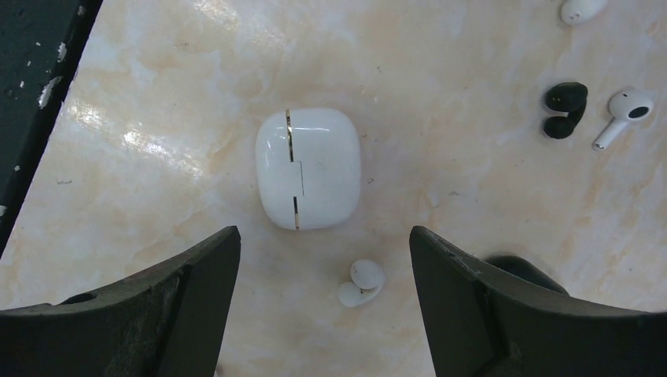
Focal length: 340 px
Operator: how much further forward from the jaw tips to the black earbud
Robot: 5.7 centimetres.
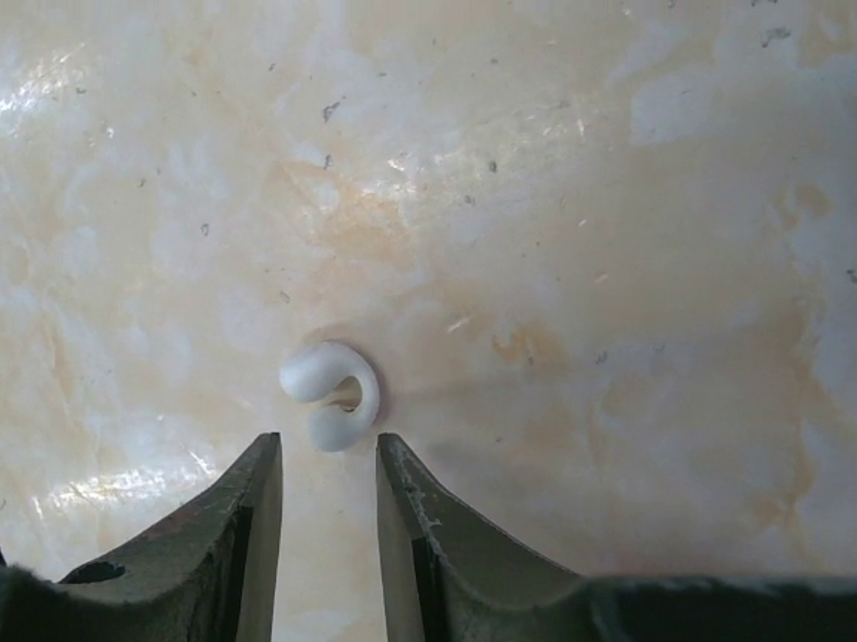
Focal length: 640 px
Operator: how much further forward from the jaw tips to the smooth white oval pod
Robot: 2.3 centimetres.
